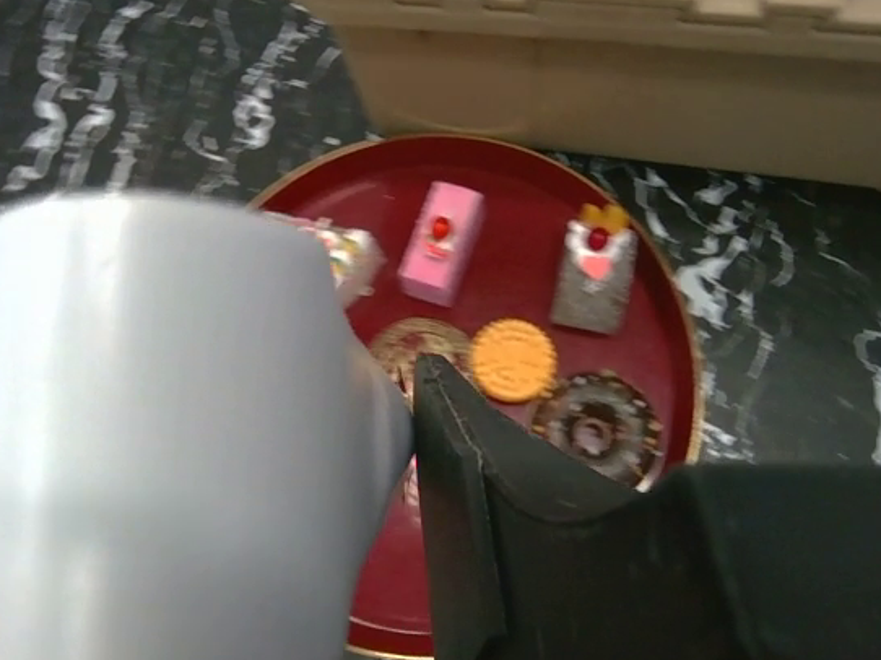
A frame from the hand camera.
From the lens, the red tray at pixel column 363, row 187 is about 18.5 in away.
Measured across, the orange cookie at pixel column 511, row 347 comes to 1.9 in.
In camera coordinates, the pink cake at pixel column 434, row 262 has a depth of 16.0 in.
The distance between the lens and the orange cookie at pixel column 511, row 347 is 15.9 in.
